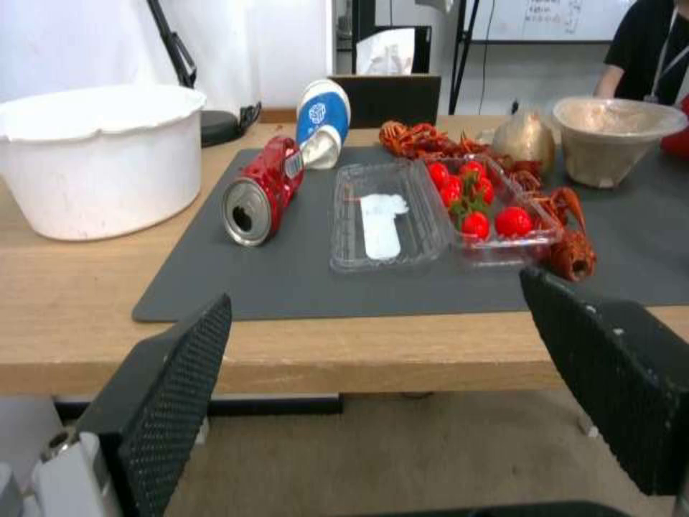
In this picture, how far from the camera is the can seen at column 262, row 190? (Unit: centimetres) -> 33.9 centimetres.
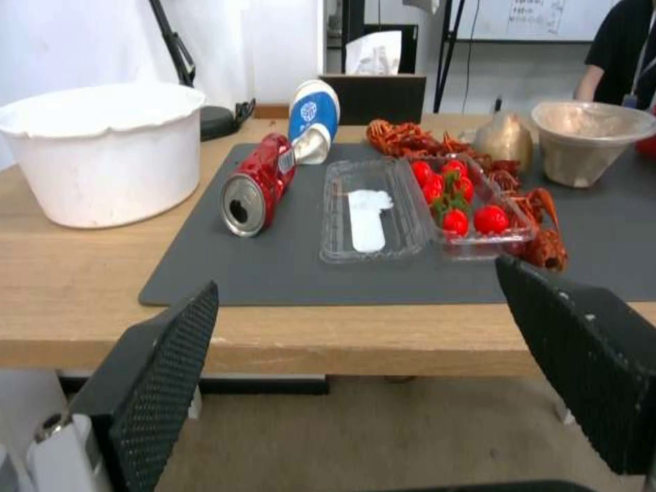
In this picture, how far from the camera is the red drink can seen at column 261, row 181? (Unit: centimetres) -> 36.8 centimetres.
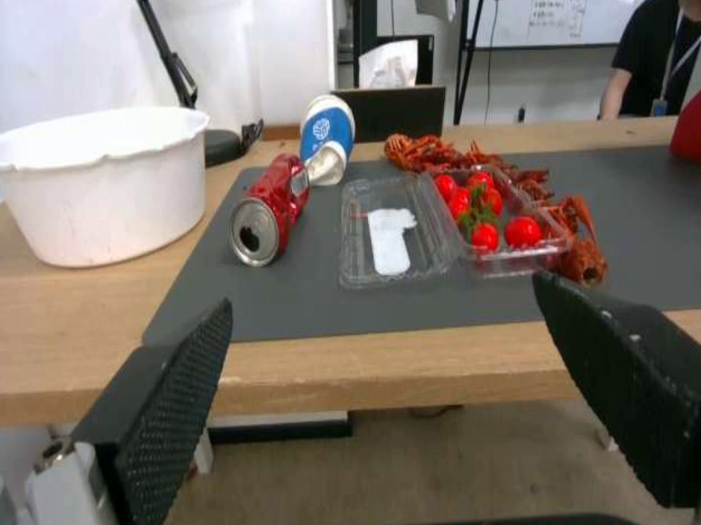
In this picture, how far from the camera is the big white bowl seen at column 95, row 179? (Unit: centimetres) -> 33.8 centimetres.
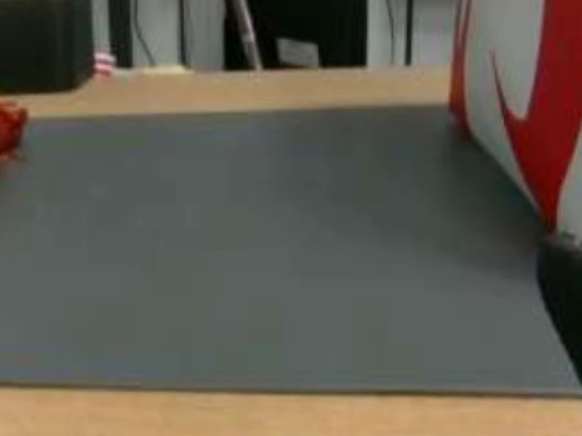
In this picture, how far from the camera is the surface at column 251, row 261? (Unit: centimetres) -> 32.4 centimetres.
